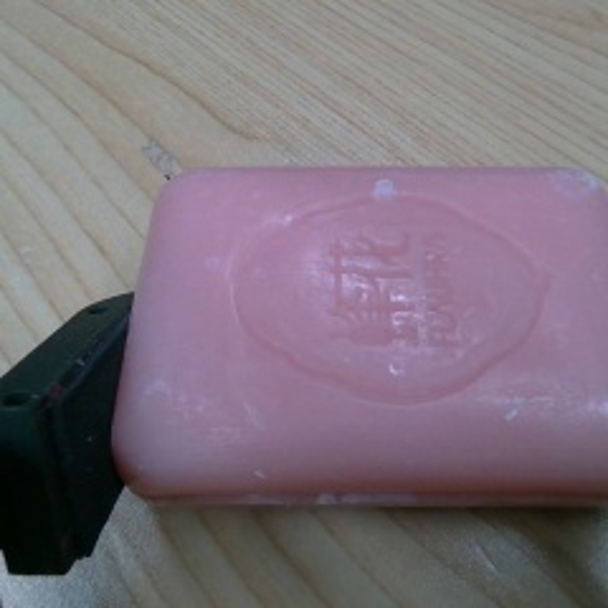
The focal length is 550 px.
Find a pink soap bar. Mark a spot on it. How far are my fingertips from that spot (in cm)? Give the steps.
Where the fingertips would meet: at (377, 335), depth: about 11.2 cm
Pink soap bar: at (388, 350), depth: about 7.2 cm
Forward = object depth - fingertip depth = 7.2 - 11.2 = -4.0 cm
Right of the fingertips: about -0.2 cm
Down from the fingertips: about 0.0 cm
Total distance = sqrt(forward^2 + right^2 + down^2) = sqrt((-4.0)^2 + (-0.2)^2 + 0.0^2) = 4.0 cm
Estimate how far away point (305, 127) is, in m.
0.130
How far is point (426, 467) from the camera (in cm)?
6.8
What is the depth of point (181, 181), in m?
0.086
